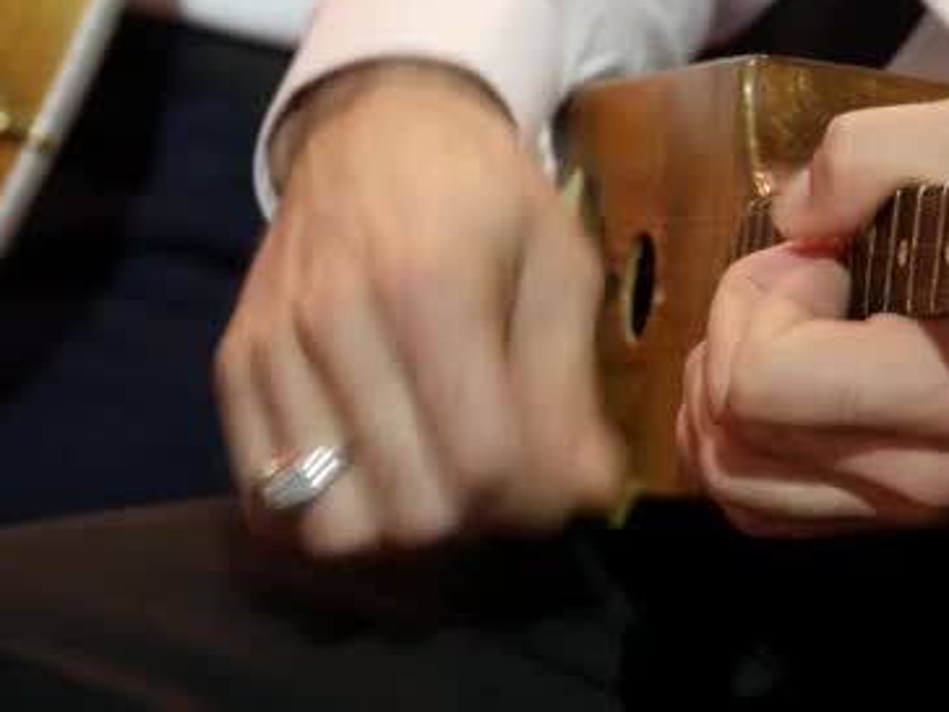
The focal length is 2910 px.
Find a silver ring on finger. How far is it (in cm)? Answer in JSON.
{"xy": [301, 478], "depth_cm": 80.3}
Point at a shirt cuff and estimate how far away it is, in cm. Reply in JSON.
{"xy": [452, 35], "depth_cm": 88.0}
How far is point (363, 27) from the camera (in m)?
0.887
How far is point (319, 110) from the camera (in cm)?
89.1
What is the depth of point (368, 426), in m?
0.795
